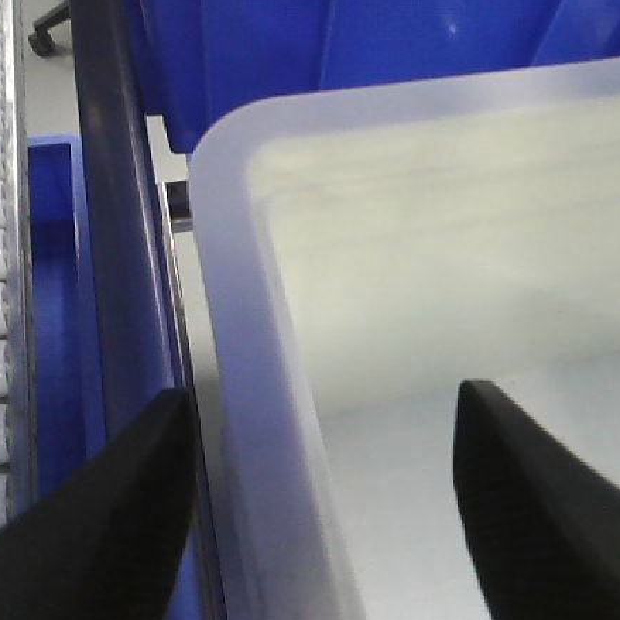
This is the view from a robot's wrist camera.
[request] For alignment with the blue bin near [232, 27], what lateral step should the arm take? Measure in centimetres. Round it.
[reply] 4 centimetres to the left to line up with the blue bin near [232, 27].
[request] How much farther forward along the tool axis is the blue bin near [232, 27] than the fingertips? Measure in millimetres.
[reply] Close to 282 millimetres.
